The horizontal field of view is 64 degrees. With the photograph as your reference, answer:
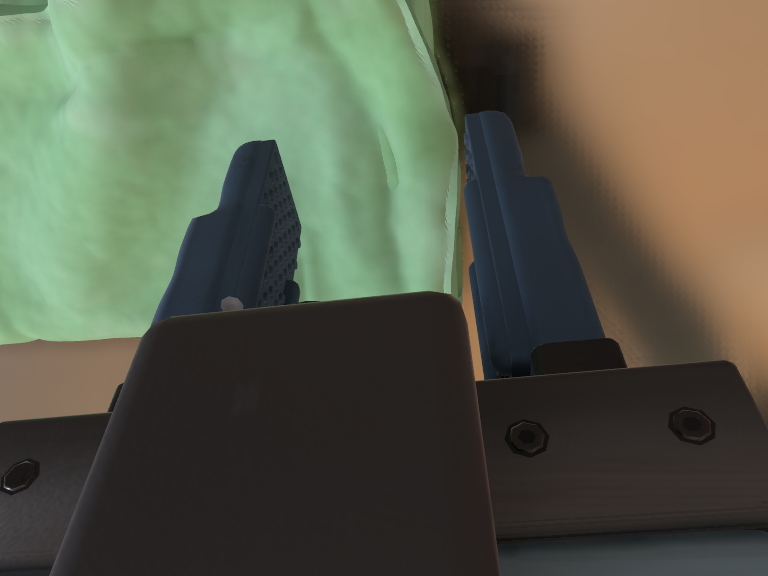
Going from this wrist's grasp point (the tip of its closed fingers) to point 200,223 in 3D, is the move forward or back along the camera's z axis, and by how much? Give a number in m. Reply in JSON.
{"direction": "back", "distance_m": 0.030}

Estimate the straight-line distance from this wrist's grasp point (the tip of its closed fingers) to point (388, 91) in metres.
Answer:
0.026

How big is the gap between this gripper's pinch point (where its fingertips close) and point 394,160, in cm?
2.5

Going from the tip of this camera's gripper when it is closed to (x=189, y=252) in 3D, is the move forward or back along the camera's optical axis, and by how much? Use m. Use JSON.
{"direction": "back", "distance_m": 0.037}

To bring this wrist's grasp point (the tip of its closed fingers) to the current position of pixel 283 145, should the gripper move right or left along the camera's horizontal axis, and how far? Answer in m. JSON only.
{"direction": "left", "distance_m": 0.027}

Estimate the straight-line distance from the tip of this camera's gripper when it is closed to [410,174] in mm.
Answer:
24

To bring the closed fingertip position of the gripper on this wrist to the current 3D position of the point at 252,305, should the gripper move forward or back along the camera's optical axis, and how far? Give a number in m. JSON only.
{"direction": "back", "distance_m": 0.047}

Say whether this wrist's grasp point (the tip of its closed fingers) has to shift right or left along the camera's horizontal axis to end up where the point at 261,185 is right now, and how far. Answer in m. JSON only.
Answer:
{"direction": "left", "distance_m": 0.025}

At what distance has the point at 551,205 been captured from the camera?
0.372 ft

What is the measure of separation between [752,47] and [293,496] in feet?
0.561

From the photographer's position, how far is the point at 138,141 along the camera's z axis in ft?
0.562

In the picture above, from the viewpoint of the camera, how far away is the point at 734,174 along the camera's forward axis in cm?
17.6

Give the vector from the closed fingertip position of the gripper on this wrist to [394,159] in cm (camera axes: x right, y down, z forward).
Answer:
(0.5, -0.9, 2.3)

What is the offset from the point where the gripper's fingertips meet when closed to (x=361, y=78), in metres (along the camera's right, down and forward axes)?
(-0.004, -0.028, 0.011)

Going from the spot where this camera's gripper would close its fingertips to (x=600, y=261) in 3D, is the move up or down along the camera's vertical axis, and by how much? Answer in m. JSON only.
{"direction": "down", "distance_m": 0.020}

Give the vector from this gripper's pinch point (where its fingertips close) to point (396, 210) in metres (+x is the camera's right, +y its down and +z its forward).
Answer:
(0.006, 0.005, 0.029)

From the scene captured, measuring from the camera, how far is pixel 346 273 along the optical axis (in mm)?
193

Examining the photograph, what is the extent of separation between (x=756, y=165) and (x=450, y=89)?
0.089 meters

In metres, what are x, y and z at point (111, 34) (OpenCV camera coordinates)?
(-0.066, -0.062, 0.149)
